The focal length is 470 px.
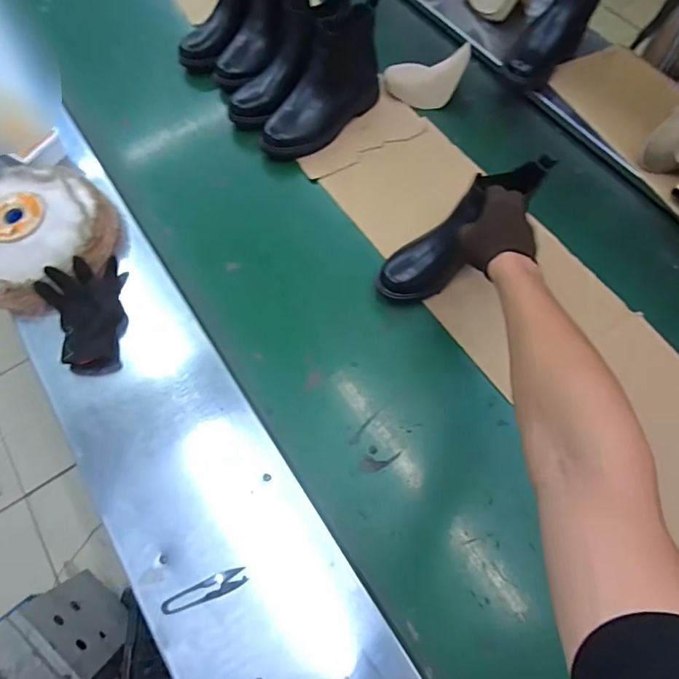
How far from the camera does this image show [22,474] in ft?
4.42

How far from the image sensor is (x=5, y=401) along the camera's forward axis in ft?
4.62

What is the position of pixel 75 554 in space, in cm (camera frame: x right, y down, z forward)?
(-70.8, 57.7, 125.1)

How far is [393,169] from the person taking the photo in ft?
2.68

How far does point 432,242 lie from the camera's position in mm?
665

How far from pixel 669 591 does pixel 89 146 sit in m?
0.99

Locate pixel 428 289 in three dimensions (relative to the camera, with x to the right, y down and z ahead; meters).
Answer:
(0.135, -0.076, 0.714)

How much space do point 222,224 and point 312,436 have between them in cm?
40.5

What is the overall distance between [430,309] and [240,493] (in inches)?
15.16

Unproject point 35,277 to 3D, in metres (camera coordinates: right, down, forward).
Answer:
(-0.439, -0.089, 0.673)

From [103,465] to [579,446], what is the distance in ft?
1.91

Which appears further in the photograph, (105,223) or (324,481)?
(105,223)

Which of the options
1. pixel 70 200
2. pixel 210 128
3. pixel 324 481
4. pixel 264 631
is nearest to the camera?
pixel 264 631

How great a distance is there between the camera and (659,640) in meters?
0.20

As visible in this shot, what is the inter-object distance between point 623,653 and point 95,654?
1101 millimetres

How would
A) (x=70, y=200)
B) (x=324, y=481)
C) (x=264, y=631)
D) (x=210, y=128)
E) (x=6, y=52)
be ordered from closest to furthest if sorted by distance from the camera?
1. (x=264, y=631)
2. (x=324, y=481)
3. (x=70, y=200)
4. (x=210, y=128)
5. (x=6, y=52)

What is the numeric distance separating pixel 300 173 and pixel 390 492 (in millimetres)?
569

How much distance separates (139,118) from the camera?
0.90 meters

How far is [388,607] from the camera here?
564 millimetres

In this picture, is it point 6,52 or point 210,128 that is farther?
point 6,52

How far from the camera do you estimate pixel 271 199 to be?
834mm

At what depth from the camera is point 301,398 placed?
67.2 centimetres

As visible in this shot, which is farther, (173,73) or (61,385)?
(173,73)
